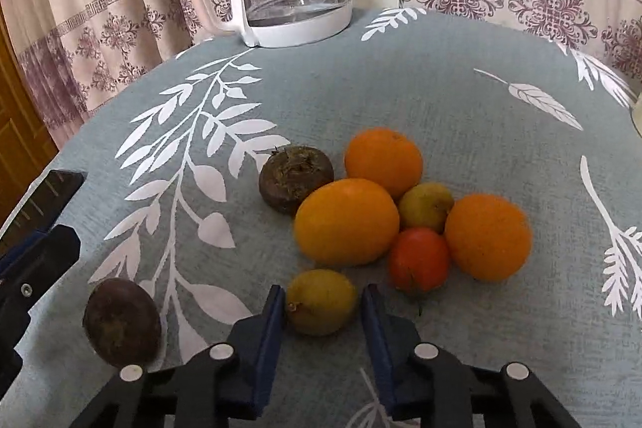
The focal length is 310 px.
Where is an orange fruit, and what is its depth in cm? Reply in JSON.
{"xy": [380, 155], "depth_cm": 13.9}
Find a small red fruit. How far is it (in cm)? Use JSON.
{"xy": [419, 261], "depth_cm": 11.4}
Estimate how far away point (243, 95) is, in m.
0.249
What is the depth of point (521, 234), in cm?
10.5
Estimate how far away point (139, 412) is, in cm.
5.1
